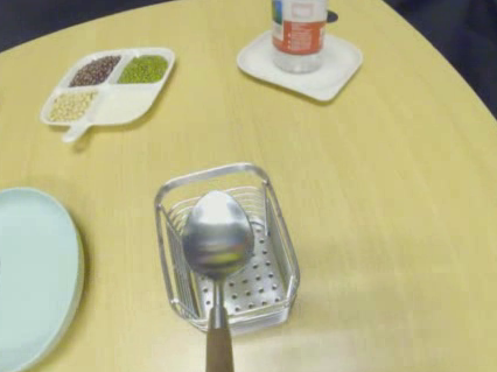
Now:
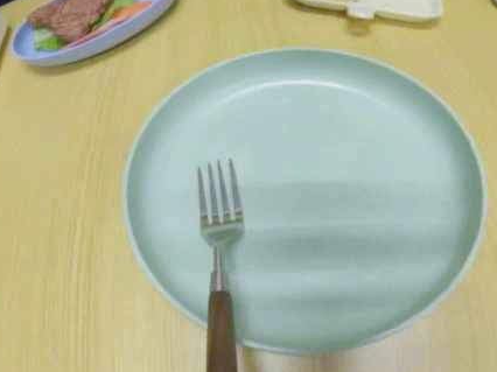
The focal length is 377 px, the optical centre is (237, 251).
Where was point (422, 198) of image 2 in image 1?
[57, 294]
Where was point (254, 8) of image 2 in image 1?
[28, 128]
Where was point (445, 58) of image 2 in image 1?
[132, 162]
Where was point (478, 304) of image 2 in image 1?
[86, 363]
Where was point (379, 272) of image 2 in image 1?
[27, 340]
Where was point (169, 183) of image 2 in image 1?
out of view
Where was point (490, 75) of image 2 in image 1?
[167, 168]
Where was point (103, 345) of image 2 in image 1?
out of view
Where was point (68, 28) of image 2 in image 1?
out of view
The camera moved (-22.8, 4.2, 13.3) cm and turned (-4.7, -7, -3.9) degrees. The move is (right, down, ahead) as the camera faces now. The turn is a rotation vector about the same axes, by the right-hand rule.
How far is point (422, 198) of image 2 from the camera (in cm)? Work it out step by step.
In image 1: (57, 294)
Lens distortion: too large to triangulate
Estimated depth ≈ 19.2 cm
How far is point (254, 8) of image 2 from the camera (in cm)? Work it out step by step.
In image 1: (28, 128)
Lens distortion: too large to triangulate
Estimated depth ≈ 29.7 cm
